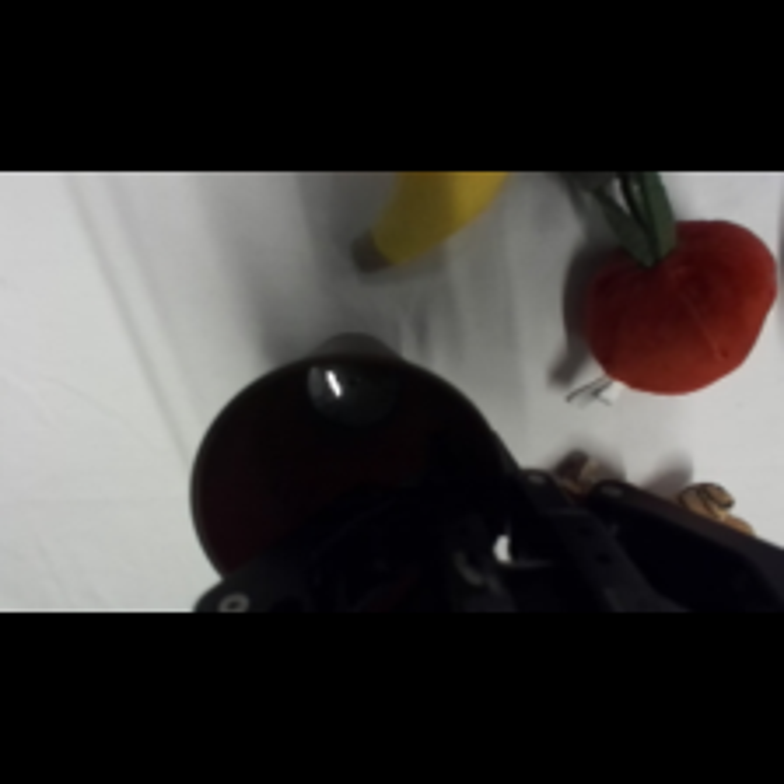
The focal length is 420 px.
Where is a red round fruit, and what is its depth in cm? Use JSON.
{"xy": [680, 323], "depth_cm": 17.9}
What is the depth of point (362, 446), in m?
0.23
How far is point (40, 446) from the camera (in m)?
0.24
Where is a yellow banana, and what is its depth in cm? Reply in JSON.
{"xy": [425, 208], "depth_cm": 18.2}
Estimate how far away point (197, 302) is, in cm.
22.2
